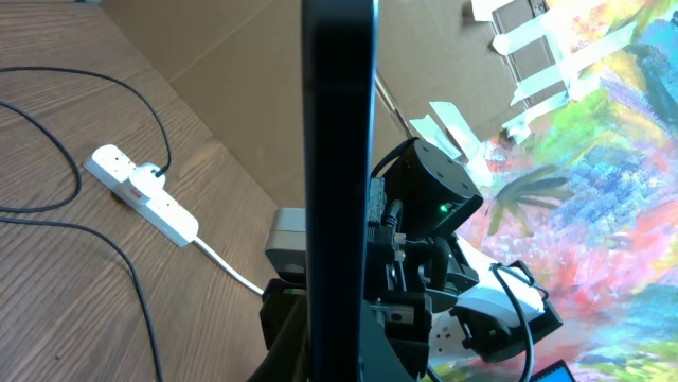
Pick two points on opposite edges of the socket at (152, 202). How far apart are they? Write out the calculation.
Physical span ≈ 20.6 cm
Opposite edges: (94, 152), (194, 239)
Apparent span = √((194 − 94)² + (239 − 152)²) = 133 px
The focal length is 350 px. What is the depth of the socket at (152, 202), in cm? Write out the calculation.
Distance = focal length × physical span / apparent span = 350 × 20.6 / 133 = 54.2 cm
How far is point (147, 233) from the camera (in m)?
0.560
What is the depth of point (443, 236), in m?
0.284
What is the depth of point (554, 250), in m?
1.151
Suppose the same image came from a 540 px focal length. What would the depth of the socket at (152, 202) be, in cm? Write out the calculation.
Distance = focal length × physical span / apparent span = 540 × 20.6 / 133 = 83.6 cm
